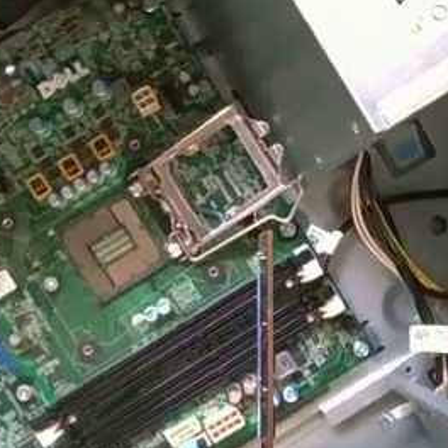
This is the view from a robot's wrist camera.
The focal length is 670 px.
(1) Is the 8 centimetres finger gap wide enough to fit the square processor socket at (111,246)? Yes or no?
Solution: Yes
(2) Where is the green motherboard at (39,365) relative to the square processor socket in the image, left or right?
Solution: Left
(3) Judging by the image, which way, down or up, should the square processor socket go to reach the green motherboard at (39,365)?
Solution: Down
